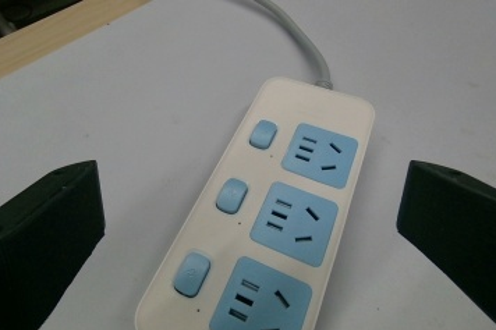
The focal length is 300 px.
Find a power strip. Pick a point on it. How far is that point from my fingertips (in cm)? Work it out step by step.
Where the fingertips would meet: pixel (255, 172), depth ≈ 11.2 cm
Power strip: pixel (240, 281), depth ≈ 13.2 cm
Forward = object depth - fingertip depth = 13.2 - 11.2 = 2.0 cm
Right of the fingertips ≈ -0.5 cm
Down from the fingertips ≈ 4.8 cm
Total distance = sqrt(forward^2 + right^2 + down^2) = sqrt(2.0^2 + (-0.5)^2 + 4.8^2) = 5.2 cm
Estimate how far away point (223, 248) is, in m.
0.140
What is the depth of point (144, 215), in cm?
18.3
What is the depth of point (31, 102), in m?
0.237
